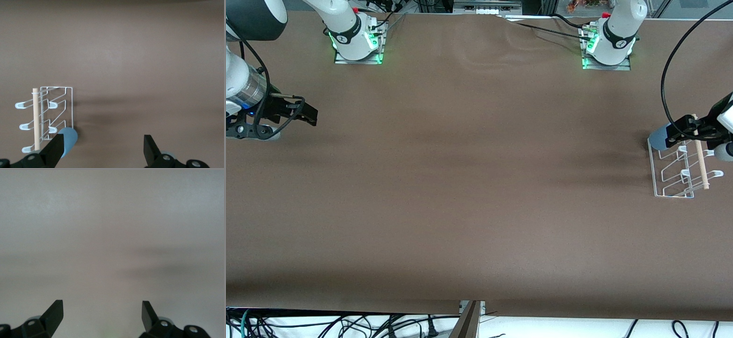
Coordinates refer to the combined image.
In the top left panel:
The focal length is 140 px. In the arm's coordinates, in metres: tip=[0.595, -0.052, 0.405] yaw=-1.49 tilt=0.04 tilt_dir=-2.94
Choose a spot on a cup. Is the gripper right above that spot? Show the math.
Cup: pixel (67, 140)
Going straight down, the gripper lands at: (110, 88)
Gap right in the picture ≈ -0.154 m
Gap up in the picture ≈ -0.170 m
Picture right, in the arm's axes = (cos(yaw), sin(yaw)) = (cos(-1.49), sin(-1.49)) = (0.081, -0.997)
Picture up, in the arm's axes = (-sin(yaw), cos(yaw)) = (0.997, 0.081)
Move = gap right × picture right + gap up × picture up = -0.154 × (0.081, -0.997) + (-0.170) × (0.997, 0.081) = (-0.182, 0.140) m
Goal = tip + move = (0.595, -0.052) + (-0.182, 0.140) = (0.413, 0.088) m
Length of the move = √((-0.182)² + 0.140²) = 0.230 m
Lined up (within 0.02 m)? 0.230 ≥ 0.02, so no
